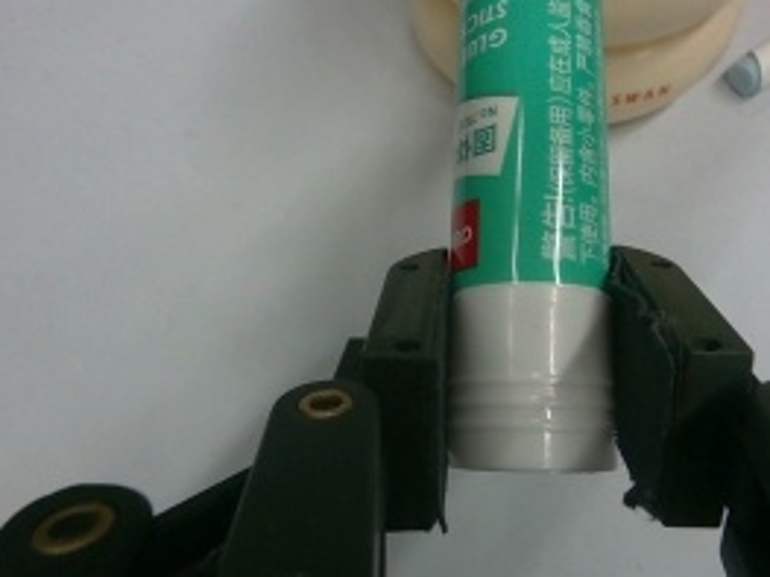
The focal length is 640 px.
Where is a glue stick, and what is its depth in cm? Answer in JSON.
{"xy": [531, 423], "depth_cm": 8.8}
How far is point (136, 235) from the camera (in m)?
0.185
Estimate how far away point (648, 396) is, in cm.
8.2
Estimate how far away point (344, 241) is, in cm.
18.3
